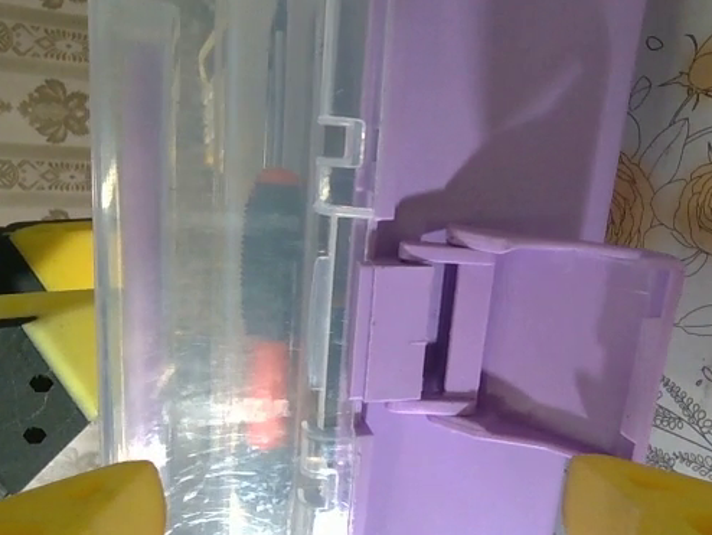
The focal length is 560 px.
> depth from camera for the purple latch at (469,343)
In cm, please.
12.4 cm
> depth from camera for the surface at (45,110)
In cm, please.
60.9 cm
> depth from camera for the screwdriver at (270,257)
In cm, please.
11.9 cm
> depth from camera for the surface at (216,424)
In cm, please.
12.6 cm
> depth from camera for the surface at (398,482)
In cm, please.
14.0 cm
